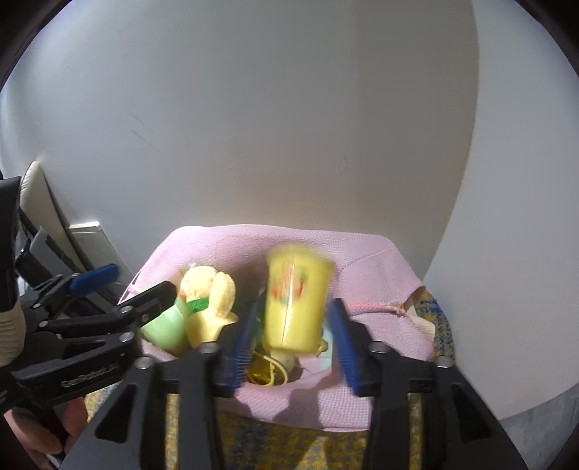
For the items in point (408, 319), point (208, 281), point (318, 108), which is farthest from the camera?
point (318, 108)

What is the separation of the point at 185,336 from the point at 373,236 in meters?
0.228

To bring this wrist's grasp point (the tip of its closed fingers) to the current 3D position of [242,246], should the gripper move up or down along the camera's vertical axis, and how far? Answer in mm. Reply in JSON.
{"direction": "up", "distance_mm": 38}

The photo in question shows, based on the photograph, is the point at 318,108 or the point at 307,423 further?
the point at 318,108

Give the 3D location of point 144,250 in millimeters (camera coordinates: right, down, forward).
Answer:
(-397, 7, 498)

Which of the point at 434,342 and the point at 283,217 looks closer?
the point at 434,342

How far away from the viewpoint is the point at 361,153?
291mm

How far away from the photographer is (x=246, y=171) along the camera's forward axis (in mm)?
332

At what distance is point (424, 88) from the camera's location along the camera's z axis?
20.5 centimetres

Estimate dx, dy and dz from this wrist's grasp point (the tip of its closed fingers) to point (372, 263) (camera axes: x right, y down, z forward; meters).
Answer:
(0.077, -0.021, 0.083)

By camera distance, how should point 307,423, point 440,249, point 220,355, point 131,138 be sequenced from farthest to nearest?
point 440,249 > point 131,138 > point 307,423 > point 220,355

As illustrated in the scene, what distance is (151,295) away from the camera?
5.13 inches

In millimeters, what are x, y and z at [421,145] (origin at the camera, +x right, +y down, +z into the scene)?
(189, -151, 263)

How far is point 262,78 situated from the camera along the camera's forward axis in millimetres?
231

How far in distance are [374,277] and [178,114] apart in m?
0.354

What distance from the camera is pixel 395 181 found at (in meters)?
0.311

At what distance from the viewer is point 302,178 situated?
13.03 inches

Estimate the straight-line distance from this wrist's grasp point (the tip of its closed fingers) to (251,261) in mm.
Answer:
144

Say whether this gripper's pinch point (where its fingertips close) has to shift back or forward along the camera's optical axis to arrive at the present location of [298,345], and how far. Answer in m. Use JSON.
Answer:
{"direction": "back", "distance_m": 0.039}

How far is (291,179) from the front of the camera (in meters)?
0.334

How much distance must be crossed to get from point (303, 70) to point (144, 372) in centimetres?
32.3

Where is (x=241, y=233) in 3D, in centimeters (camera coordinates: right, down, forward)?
(-6.3, -1.7, 26.4)

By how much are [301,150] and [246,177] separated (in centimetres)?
9.8

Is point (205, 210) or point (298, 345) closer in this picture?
point (298, 345)

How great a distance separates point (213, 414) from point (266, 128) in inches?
12.58

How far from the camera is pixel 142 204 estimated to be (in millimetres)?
396

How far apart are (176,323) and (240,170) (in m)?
0.245
